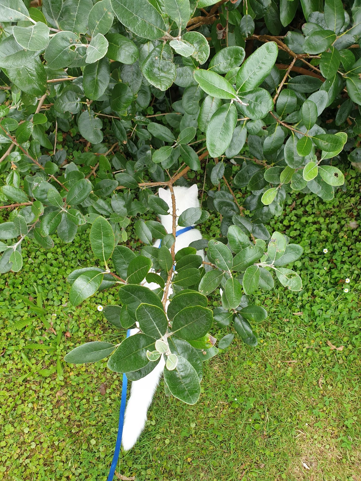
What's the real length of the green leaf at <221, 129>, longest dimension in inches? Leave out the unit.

2.7

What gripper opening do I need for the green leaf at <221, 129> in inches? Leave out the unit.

1.3

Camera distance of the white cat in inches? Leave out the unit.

35.4

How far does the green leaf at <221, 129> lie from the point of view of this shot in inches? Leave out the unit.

19.0

